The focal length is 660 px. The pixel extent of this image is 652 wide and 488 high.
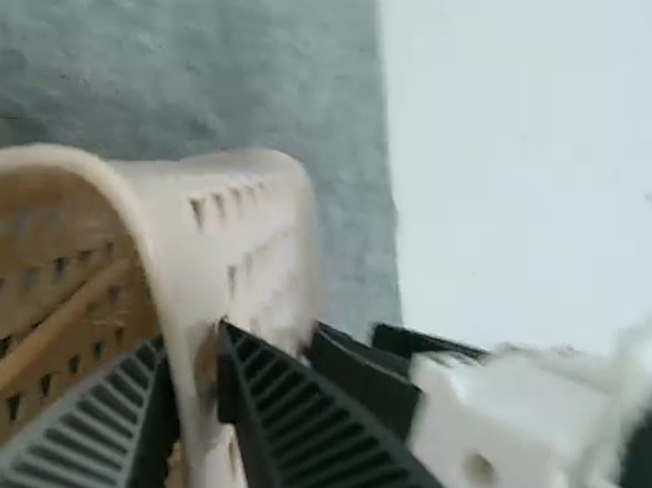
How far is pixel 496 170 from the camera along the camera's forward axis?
40.1 cm

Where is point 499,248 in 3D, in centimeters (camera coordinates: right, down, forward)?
(9.7, 0.2, 38.4)

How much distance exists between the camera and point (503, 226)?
0.391 meters

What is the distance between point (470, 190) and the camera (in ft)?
1.248

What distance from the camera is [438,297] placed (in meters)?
0.339

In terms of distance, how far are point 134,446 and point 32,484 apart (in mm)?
15

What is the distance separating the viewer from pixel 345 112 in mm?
356

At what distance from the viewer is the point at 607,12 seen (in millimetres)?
463

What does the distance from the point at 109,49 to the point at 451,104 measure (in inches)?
8.22

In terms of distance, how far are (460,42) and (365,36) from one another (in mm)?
66

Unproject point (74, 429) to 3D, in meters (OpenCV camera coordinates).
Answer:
(-0.036, 0.027, 0.093)

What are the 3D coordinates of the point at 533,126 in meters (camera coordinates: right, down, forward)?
(0.131, -0.075, 0.436)

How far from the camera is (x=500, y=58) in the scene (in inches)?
16.92

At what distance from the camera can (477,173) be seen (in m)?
0.389

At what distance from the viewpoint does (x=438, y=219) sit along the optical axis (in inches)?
13.99
